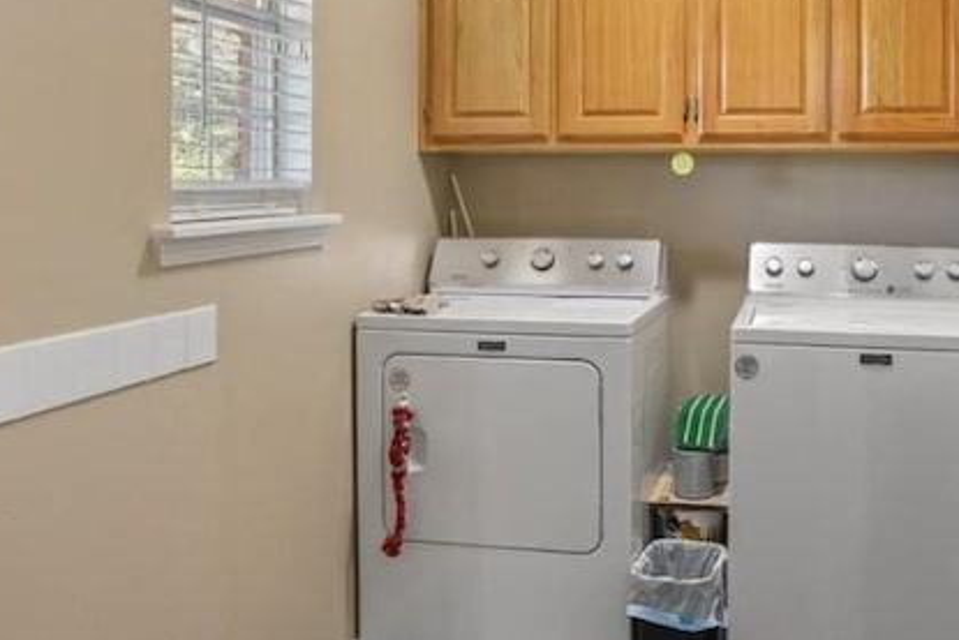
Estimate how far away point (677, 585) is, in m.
2.586
